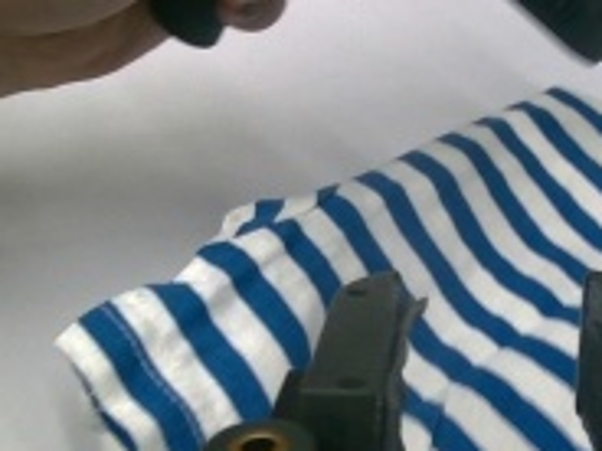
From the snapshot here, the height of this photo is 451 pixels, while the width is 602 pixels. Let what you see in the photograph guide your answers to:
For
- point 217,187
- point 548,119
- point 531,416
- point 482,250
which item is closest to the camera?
point 531,416

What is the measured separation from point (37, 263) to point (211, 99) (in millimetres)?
114

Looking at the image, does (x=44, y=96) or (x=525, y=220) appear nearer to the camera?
(x=525, y=220)

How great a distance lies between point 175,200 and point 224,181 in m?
0.02

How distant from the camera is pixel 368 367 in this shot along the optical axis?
78mm

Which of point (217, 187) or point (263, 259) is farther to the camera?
point (217, 187)

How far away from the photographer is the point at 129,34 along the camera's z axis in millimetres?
254

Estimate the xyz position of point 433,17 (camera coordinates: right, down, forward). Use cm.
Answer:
(7.2, -11.1, 38.4)

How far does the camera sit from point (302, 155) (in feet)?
1.03

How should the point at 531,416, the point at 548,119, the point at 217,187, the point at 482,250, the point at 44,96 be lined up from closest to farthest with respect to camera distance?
the point at 531,416 < the point at 482,250 < the point at 548,119 < the point at 217,187 < the point at 44,96

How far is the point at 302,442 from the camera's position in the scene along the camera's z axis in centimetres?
7.0

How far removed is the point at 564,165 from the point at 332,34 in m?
0.17

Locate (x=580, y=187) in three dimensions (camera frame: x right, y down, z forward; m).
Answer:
(0.102, -0.014, 0.248)

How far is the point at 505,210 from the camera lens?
0.791 ft

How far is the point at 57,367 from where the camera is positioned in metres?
0.26

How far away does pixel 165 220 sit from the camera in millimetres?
300

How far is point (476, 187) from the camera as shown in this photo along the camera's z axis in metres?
0.24

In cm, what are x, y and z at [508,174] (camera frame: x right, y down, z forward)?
(7.5, -1.8, 24.9)

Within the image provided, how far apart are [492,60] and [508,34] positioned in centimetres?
2.7

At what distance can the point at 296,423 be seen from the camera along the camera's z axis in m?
0.07

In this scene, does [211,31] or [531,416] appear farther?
[211,31]

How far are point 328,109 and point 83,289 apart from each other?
0.437 ft

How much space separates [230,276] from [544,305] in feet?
0.32
